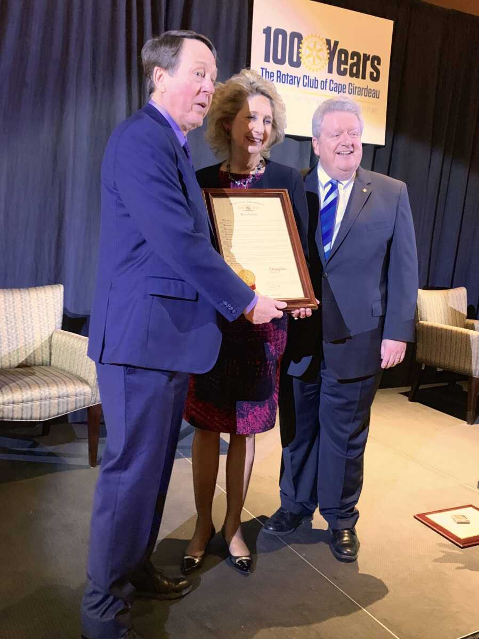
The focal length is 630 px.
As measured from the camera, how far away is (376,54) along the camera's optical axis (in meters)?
4.93

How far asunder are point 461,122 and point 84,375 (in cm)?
406

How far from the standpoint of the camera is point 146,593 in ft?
7.11

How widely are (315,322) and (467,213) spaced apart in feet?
12.9

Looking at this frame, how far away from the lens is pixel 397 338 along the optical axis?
242 centimetres

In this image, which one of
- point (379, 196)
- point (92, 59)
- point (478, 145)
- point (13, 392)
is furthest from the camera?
point (478, 145)

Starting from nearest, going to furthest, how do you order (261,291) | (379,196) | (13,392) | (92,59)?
(261,291)
(379,196)
(13,392)
(92,59)

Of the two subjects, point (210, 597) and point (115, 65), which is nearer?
point (210, 597)

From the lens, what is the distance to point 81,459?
352 cm

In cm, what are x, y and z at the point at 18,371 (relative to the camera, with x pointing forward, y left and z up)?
(353, 123, -29)

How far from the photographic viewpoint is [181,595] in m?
2.19

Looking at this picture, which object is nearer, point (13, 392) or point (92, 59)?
point (13, 392)

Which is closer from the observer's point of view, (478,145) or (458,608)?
(458,608)

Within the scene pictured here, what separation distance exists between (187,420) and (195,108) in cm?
109

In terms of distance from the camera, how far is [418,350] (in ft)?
16.7

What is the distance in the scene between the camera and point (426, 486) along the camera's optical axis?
3344mm

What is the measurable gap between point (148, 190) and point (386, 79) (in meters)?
4.01

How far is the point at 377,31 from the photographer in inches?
192

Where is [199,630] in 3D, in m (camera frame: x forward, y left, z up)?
(2.03, 0.13, -0.99)

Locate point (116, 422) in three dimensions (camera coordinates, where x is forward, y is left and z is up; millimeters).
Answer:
(1744, 339, -284)

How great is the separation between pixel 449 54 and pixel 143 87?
2815 mm

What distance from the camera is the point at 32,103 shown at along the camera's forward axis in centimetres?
374

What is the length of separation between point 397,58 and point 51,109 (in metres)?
2.84
